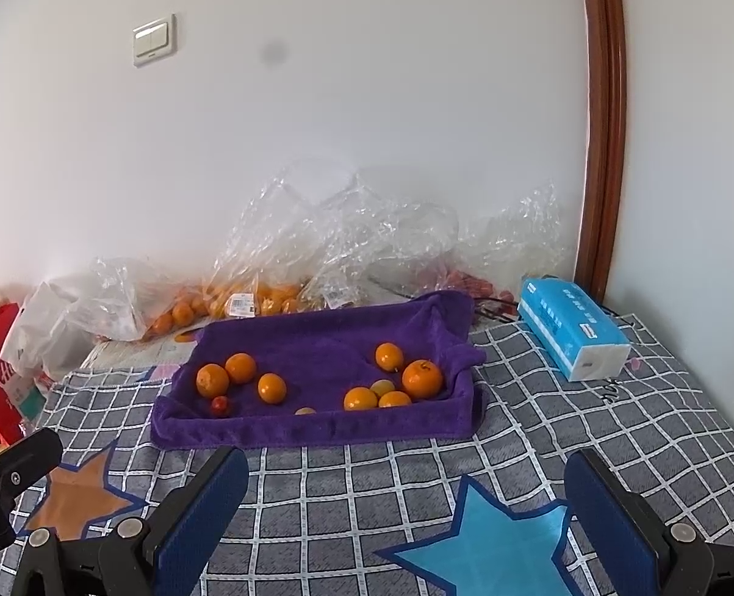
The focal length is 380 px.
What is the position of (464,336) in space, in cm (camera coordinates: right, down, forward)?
(12.9, 5.0, 48.5)

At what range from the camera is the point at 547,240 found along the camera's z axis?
551mm

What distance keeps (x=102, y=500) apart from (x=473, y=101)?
0.761m

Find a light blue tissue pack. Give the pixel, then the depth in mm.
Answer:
[573, 332], 378 mm

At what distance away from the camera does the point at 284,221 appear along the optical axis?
1.903 ft

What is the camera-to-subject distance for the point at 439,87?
551 millimetres

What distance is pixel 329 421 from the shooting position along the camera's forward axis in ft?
1.114

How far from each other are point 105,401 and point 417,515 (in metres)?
0.451

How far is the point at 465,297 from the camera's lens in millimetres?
511

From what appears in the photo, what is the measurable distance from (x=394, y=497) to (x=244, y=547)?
0.137m

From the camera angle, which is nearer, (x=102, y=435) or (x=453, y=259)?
(x=102, y=435)

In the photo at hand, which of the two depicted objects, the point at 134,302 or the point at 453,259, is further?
the point at 453,259

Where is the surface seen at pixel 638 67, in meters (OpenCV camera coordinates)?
(0.444, -0.424, 0.431)

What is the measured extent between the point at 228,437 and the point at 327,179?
0.439m

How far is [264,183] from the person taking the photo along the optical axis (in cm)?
61.0

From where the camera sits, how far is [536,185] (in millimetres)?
623

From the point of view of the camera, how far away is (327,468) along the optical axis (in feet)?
1.065

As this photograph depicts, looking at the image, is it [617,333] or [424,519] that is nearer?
[424,519]
